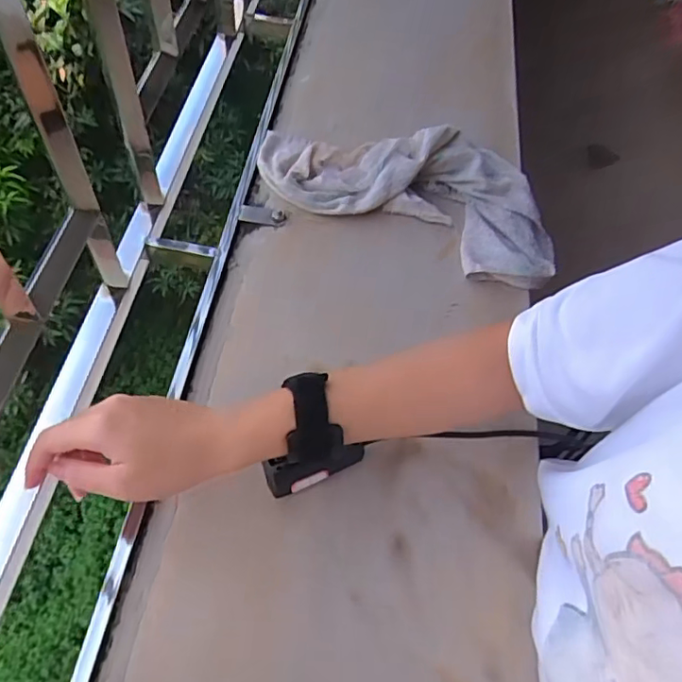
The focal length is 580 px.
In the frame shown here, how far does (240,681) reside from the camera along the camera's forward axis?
357 millimetres

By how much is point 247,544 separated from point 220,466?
0.079 m

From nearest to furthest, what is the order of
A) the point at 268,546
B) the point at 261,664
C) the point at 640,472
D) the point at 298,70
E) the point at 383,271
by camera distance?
the point at 640,472 < the point at 261,664 < the point at 268,546 < the point at 383,271 < the point at 298,70

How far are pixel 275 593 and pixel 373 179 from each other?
1.297 feet

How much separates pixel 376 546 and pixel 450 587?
57 millimetres

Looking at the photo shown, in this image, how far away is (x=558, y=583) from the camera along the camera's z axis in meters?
0.361

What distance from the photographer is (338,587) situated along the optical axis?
392 millimetres

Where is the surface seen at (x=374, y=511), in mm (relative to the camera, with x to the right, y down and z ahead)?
(24, 125, 422)

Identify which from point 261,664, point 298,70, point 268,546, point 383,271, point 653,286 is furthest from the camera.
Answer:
point 298,70

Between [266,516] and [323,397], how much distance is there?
105 millimetres

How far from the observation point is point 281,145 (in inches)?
25.45

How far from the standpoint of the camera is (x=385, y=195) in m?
0.581

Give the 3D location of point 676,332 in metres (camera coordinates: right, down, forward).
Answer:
(0.165, -0.004, 0.283)

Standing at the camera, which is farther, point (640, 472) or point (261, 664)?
point (261, 664)

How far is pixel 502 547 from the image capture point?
413 mm

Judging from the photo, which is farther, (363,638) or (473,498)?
(473,498)

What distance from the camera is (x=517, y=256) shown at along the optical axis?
21.67 inches

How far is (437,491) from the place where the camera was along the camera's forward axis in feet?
1.422

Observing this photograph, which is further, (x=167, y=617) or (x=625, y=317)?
(x=167, y=617)

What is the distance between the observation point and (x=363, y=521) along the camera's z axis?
417 millimetres

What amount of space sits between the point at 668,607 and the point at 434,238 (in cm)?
40.3

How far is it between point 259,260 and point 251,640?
0.326 m

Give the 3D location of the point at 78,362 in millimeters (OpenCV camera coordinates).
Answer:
(-237, 19, 523)
